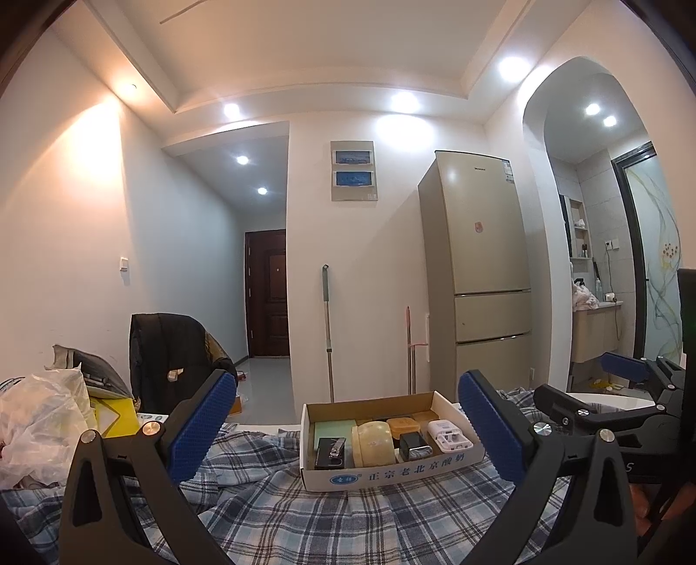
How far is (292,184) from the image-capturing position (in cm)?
177.0

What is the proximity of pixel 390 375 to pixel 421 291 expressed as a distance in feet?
1.969

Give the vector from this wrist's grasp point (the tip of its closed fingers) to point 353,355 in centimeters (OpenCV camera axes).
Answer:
(3.8, 37.2, 158.9)

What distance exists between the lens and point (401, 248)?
176.7 cm

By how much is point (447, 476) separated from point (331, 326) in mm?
1486

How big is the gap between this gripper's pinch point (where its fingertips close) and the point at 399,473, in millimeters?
226

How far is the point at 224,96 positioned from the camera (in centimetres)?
143.2

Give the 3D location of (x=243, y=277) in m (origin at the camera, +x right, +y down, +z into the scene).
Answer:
(-1.742, -0.261, 4.255)

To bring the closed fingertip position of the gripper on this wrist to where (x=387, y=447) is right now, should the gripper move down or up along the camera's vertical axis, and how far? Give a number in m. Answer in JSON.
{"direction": "down", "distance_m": 0.139}

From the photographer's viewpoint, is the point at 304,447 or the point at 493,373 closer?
the point at 304,447

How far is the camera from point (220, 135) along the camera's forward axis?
1824mm

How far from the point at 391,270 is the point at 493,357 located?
85.8 centimetres

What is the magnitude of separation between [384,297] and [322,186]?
886 mm

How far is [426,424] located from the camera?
1.323 feet

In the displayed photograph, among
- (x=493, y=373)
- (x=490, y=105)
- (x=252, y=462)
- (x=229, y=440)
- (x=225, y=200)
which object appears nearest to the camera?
(x=252, y=462)

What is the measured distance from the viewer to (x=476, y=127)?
6.006 feet

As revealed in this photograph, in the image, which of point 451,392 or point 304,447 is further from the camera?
point 451,392

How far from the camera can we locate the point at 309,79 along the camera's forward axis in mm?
1459

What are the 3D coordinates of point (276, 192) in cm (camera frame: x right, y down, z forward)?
(-99.2, -139.5, 343.1)

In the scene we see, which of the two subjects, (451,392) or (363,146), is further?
(363,146)

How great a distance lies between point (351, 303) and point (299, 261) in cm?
44.2

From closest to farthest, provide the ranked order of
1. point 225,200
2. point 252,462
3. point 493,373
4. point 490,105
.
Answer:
point 252,462 < point 493,373 < point 490,105 < point 225,200

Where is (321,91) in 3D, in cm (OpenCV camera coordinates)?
(-19.5, -148.8, 155.7)

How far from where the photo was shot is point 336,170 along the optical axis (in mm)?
1772

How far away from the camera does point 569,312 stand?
1.363m

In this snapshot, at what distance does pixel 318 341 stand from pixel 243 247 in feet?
10.577

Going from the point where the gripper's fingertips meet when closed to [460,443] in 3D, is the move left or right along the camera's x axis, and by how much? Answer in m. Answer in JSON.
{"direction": "right", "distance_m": 0.132}
